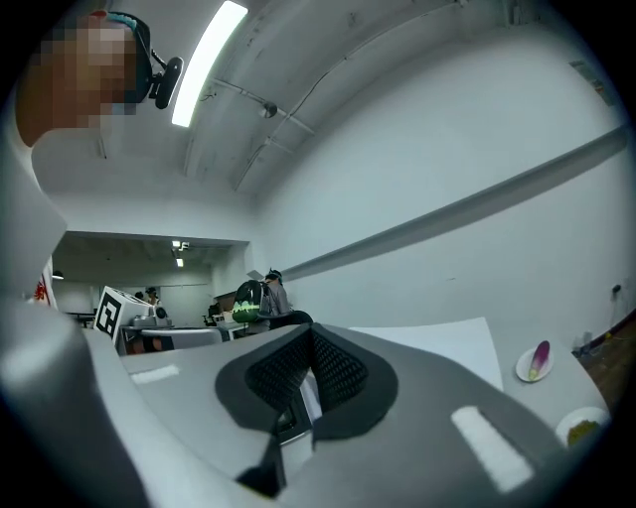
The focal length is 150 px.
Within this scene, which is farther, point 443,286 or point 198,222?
point 198,222

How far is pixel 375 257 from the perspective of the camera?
131.1 cm

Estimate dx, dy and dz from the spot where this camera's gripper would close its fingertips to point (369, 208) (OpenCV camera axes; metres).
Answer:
(0.445, -0.419, 1.097)

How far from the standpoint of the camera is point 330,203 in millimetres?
1492

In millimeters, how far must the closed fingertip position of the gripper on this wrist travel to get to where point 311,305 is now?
1881

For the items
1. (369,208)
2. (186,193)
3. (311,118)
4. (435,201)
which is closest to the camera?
(435,201)

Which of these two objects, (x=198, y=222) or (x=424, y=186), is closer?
(x=424, y=186)

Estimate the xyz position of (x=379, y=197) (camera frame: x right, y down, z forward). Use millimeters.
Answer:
(507, -445, 1140)

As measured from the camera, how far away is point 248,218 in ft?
8.351

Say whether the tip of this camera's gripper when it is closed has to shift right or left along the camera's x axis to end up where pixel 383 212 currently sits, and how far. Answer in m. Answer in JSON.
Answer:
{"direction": "right", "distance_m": 0.531}

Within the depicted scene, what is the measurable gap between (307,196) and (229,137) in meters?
1.462

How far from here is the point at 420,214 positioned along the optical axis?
0.920m

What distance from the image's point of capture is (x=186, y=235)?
1.752 m

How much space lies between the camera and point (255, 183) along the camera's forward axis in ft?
7.988

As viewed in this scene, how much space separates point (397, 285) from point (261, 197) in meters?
2.523

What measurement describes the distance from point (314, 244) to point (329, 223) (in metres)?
0.295

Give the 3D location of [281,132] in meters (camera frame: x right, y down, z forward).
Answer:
(-0.457, -1.542, 1.603)

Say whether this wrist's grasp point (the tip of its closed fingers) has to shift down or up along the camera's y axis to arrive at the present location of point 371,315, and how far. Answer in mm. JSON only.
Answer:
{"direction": "down", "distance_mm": 546}

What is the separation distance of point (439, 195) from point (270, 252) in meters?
2.185

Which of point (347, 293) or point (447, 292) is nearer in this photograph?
point (447, 292)

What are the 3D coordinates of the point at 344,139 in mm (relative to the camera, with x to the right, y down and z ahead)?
(287, -1198, 1361)

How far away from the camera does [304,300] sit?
1.963 meters

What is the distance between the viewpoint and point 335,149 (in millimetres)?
1441

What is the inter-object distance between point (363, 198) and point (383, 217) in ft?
0.850

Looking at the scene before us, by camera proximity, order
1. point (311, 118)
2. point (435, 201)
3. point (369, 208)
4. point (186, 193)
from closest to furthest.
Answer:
point (435, 201), point (369, 208), point (311, 118), point (186, 193)

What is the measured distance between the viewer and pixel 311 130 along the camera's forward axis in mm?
1606

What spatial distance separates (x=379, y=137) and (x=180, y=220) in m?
2.684
